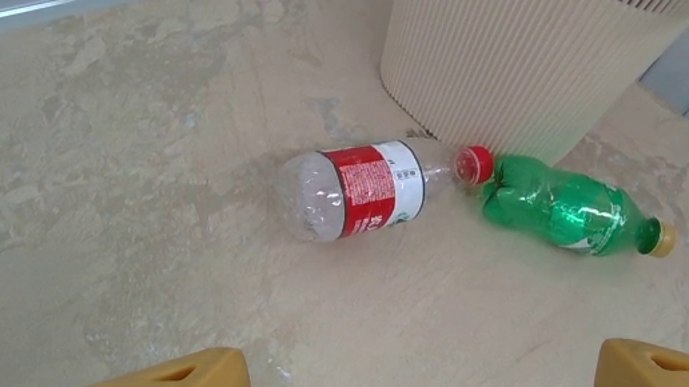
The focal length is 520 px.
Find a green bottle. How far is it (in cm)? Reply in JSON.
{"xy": [577, 212], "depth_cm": 41.0}
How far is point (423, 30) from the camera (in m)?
0.424
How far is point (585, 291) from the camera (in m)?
0.425
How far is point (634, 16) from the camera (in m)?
0.333
